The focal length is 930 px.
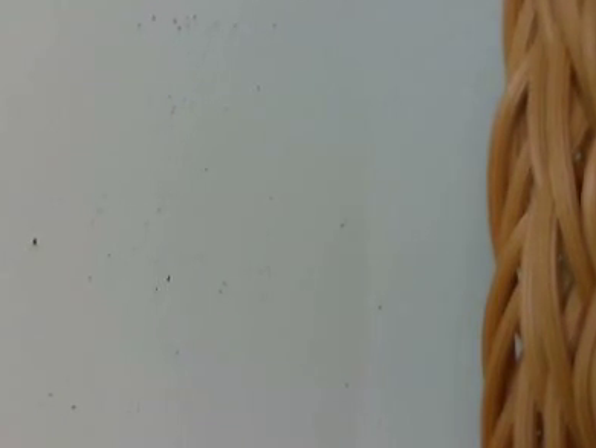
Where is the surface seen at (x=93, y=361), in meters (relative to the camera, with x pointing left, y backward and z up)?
(0.047, -0.216, -0.032)

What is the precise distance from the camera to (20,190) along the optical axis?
21.0cm

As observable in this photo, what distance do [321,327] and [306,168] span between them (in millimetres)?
42

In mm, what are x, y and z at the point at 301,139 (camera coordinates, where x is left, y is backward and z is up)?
(-1, -244, 22)

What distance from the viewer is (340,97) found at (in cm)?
25.1

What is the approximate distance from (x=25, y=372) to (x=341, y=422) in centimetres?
8.5

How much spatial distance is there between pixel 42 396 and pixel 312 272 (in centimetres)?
7.5

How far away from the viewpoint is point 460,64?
271 mm

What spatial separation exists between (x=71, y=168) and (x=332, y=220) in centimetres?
6.9

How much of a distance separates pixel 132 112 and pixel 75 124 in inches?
0.53

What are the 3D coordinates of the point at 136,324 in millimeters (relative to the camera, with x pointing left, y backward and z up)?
(38, -221, -24)

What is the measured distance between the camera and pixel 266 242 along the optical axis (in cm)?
23.7

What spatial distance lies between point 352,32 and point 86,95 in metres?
0.08

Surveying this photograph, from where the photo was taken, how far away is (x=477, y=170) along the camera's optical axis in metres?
0.27

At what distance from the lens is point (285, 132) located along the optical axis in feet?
0.79

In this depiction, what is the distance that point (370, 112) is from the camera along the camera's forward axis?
0.26 meters

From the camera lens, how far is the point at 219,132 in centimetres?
23.2

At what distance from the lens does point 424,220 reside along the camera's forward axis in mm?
259
